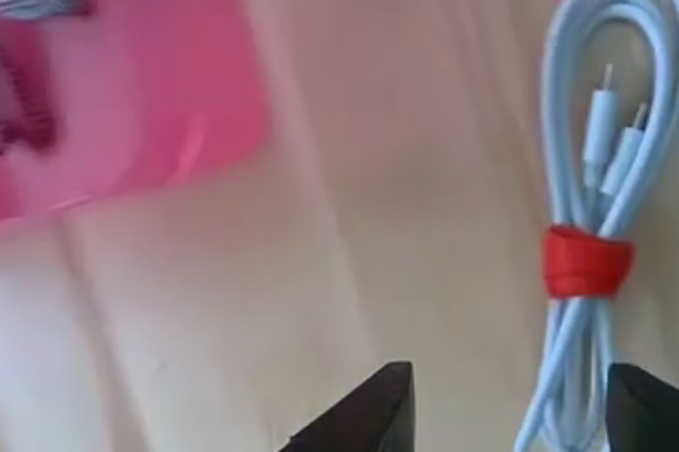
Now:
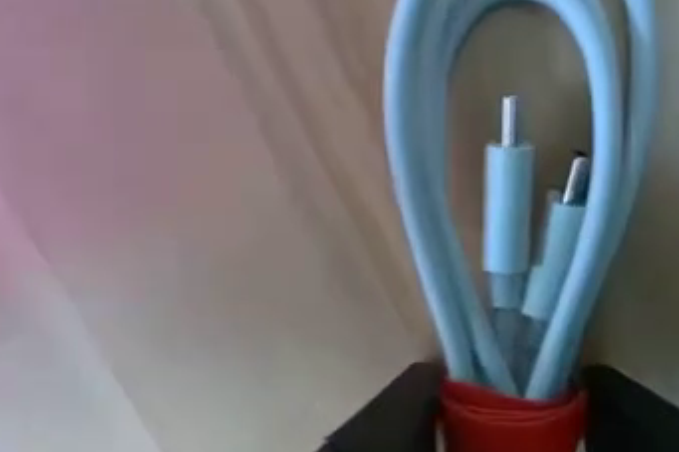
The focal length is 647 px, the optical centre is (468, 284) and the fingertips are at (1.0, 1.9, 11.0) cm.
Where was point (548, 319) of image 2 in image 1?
[615, 195]
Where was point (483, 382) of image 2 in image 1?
[573, 227]
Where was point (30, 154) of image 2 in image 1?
[330, 84]
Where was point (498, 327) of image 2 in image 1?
[586, 199]
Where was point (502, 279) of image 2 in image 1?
[591, 168]
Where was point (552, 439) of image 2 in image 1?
[610, 259]
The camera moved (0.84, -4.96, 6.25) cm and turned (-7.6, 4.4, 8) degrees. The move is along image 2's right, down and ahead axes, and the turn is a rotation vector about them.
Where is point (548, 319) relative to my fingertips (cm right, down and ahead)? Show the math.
In image 1: (615, 195)
Lens distortion: small
Corrected for the turn = (615, 195) rotated by (7.6, -4.4, -8) degrees = (547, 91)
Disparity in y = 91 - 319 = -228 px
Pixels from centre = 91 - 284 = -193 px
Depth = (focal length × move down - pixels from centre × move ahead) / disparity = (647 × (-4.96) - (-193) × 6.25) / (-228) = (-3209.12 - (-1206.25)) / (-228) = -2002.87 / (-228) = 8.8 cm
Right of the camera = (x - centre x) × depth / focal length = (548 - 468) × 8.8 / 647 = 1.1 cm
Down from the camera = (y - centre y) × depth / focal length = (319 - 284) × 8.8 / 647 = 0.5 cm
Offset = (right, down, depth) - fingertips = (1.1, 0.5, 8.8) - (1.0, 1.9, 11.0) = (0.1, -1.4, -2.2) cm
If I closed now, would that point be between the fingertips? no
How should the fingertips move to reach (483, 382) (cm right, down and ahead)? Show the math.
In image 1: (573, 227)
Lens distortion: small
Corrected for the turn = (573, 227) rotated by (7.6, -4.4, -8) degrees = (509, 129)
Disparity in y = 129 - 382 = -253 px
Pixels from centre = 129 - 284 = -155 px
Depth = (focal length × move down - pixels from centre × move ahead) / disparity = (647 × (-4.96) - (-155) × 6.25) / (-253) = (-3209.12 - (-968.75)) / (-253) = -2240.37 / (-253) = 8.9 cm
Right of the camera = (x - centre x) × depth / focal length = (483 - 468) × 8.9 / 647 = 0.2 cm
Down from the camera = (y - centre y) × depth / focal length = (382 - 284) × 8.9 / 647 = 1.3 cm
Offset = (right, down, depth) - fingertips = (0.2, 1.3, 8.9) - (1.0, 1.9, 11.0) = (-0.8, -0.6, -2.1) cm
If I closed now, would that point be between the fingertips? maybe
